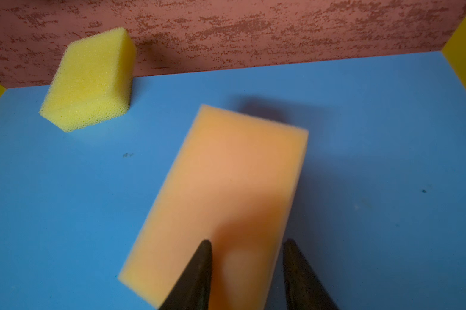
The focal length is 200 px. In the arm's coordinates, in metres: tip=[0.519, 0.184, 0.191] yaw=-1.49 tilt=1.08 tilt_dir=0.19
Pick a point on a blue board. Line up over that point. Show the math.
Blue board: pixel (411, 224)
Where the gripper would land: (241, 252)
Error right in the picture ≈ 0.091 m
Error up in the picture ≈ 0.015 m
Picture right, in the arm's axes = (cos(yaw), sin(yaw)) = (cos(-1.49), sin(-1.49)) = (0.081, -0.997)
Picture up, in the arm's axes = (-sin(yaw), cos(yaw)) = (0.997, 0.081)
Move = error right × picture right + error up × picture up = 0.091 × (0.081, -0.997) + 0.015 × (0.997, 0.081) = (0.022, -0.090) m
Target = tip + move = (0.519, 0.184) + (0.022, -0.090) = (0.541, 0.094) m
Distance to move = √(0.022² + (-0.090)²) = 0.093 m
Lined up before the move (within 0.02 m)? 0.093 ≥ 0.02, so no
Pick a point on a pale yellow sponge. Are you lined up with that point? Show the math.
Pale yellow sponge: pixel (87, 96)
Where the gripper would land: (241, 252)
Error right in the picture ≈ -0.142 m
Error up in the picture ≈ 0.121 m
Picture right, in the arm's axes = (cos(yaw), sin(yaw)) = (cos(-1.49), sin(-1.49)) = (0.081, -0.997)
Picture up, in the arm's axes = (-sin(yaw), cos(yaw)) = (0.997, 0.081)
Move = error right × picture right + error up × picture up = -0.142 × (0.081, -0.997) + 0.121 × (0.997, 0.081) = (0.109, 0.151) m
Target = tip + move = (0.519, 0.184) + (0.109, 0.151) = (0.628, 0.335) m
Distance to move = √(0.109² + 0.151²) = 0.186 m
Lined up (within 0.02 m)? 0.186 ≥ 0.02, so no
